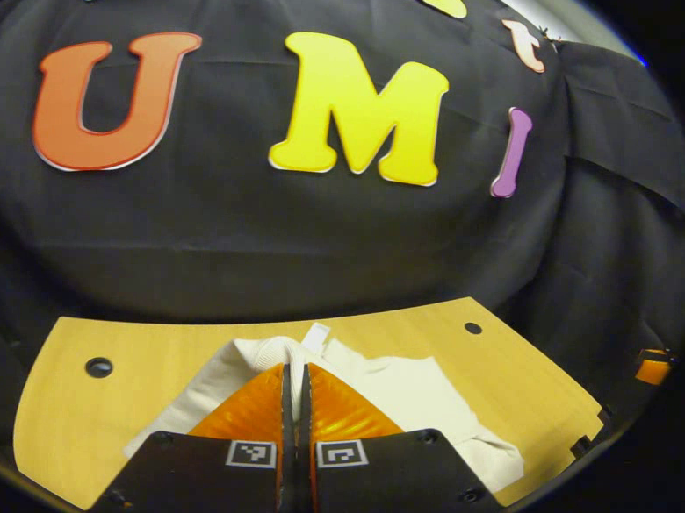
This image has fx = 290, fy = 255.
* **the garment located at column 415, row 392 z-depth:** 17 in.
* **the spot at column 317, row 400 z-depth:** 4 in.
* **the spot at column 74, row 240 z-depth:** 13 in.
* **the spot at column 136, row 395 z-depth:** 10 in.
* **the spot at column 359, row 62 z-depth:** 16 in.
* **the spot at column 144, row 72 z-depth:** 11 in.
